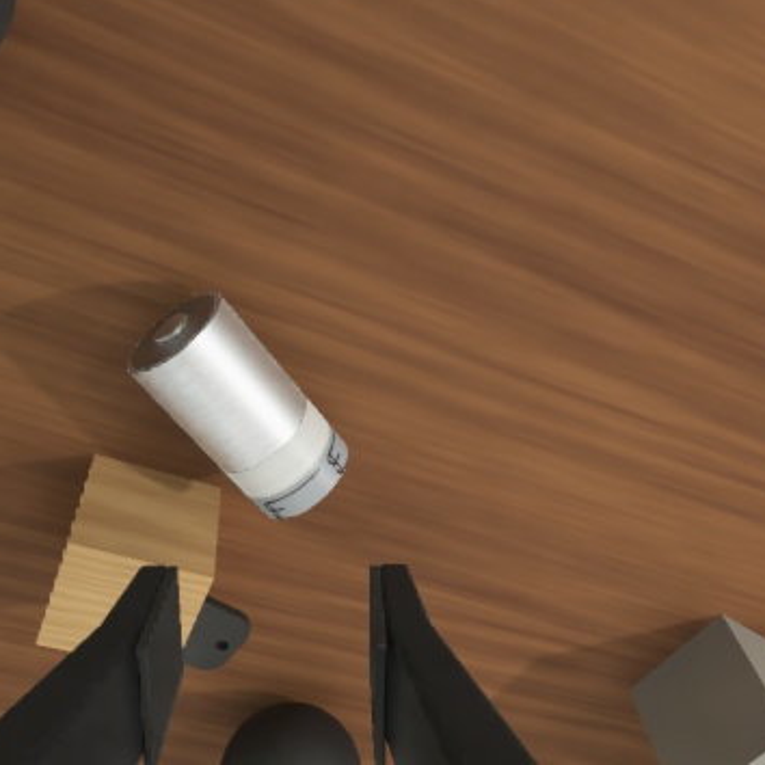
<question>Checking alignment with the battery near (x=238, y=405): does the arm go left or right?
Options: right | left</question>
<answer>left</answer>
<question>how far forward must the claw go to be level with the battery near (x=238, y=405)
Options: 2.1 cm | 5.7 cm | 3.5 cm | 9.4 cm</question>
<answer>5.7 cm</answer>
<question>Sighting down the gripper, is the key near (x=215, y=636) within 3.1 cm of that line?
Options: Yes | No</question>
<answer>No</answer>
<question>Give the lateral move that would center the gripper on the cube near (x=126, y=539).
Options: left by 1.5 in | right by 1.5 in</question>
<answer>left by 1.5 in</answer>
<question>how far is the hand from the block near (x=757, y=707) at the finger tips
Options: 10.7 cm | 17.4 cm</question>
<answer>17.4 cm</answer>
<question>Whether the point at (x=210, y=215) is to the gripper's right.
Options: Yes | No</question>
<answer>No</answer>
